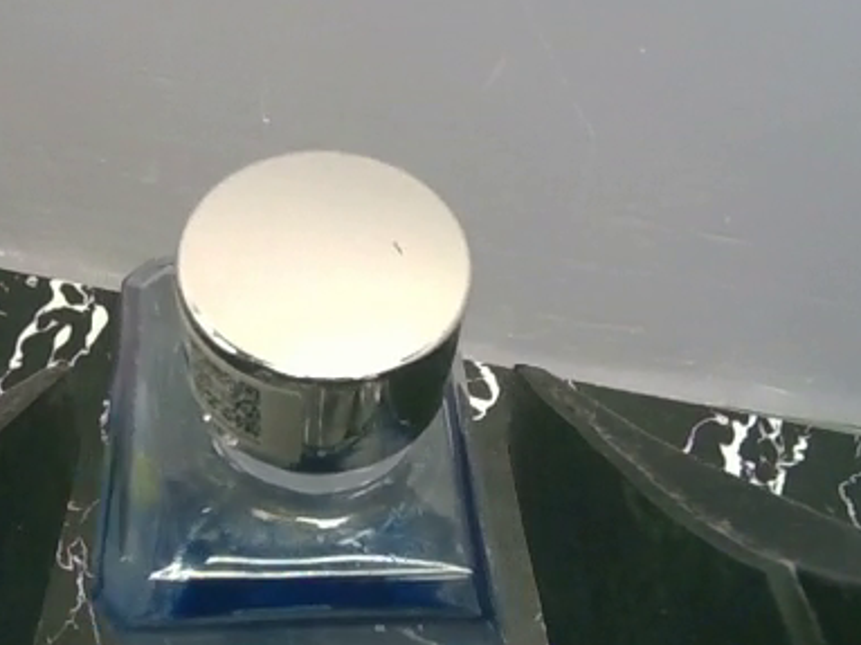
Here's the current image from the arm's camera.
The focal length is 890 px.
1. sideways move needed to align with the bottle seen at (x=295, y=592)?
right by 0.1cm
